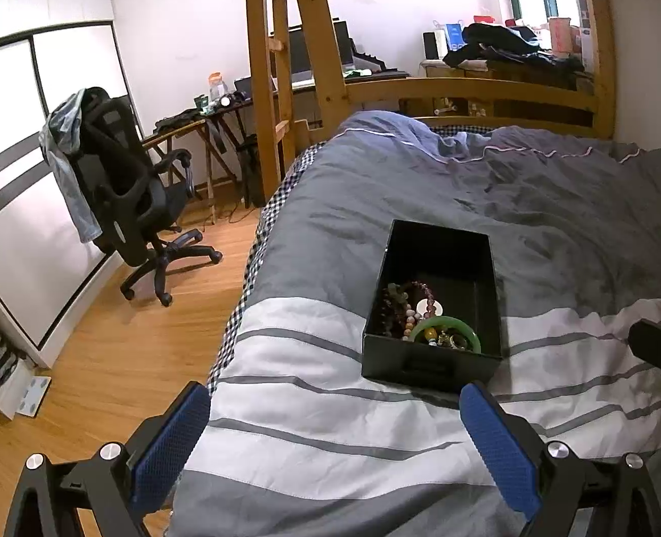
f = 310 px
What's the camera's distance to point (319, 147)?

0.975 metres

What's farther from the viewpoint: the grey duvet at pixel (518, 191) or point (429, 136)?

point (429, 136)

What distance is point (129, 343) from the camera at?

1.186 metres

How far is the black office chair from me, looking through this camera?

1.134 metres

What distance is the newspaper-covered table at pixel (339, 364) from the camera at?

I can't see the newspaper-covered table here.

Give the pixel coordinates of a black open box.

(442, 247)

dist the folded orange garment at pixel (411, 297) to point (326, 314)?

There isn't a folded orange garment in this view.

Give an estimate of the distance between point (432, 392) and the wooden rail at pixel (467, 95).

1.005 metres

